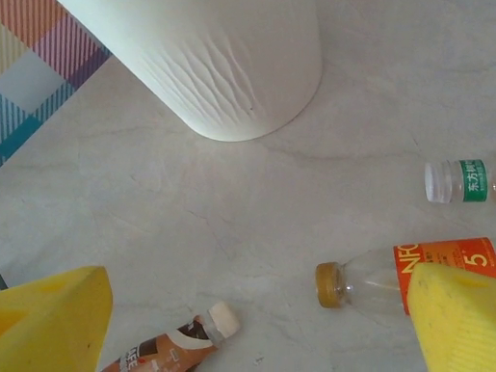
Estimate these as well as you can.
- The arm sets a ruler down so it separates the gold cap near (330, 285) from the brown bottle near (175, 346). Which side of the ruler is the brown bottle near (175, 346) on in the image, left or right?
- Left
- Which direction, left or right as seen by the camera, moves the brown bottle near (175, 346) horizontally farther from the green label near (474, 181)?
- Left
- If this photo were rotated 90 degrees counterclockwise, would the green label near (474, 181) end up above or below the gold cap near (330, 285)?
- Above
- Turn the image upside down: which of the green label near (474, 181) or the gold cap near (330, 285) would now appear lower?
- The green label
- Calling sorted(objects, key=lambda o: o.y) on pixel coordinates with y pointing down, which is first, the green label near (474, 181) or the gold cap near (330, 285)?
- The green label
